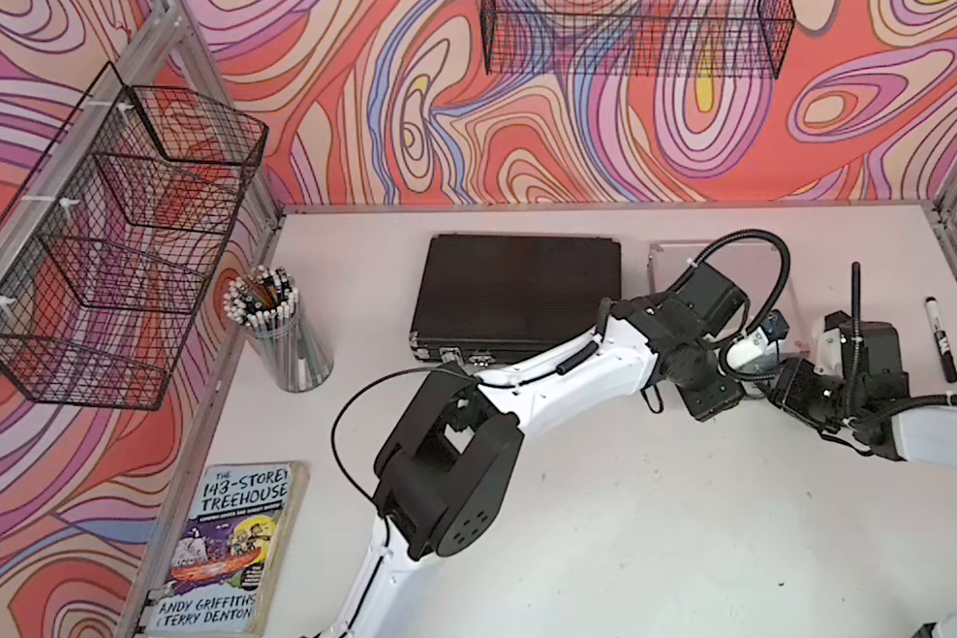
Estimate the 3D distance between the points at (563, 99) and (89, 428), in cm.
75.7
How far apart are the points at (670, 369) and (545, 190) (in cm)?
62.0
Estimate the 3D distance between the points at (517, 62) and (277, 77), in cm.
35.9
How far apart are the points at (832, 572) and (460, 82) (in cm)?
84.1
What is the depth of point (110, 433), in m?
0.849
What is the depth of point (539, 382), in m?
0.572
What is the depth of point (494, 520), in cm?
57.6
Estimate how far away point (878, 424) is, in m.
0.726
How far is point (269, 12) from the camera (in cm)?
97.7
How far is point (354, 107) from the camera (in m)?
1.103
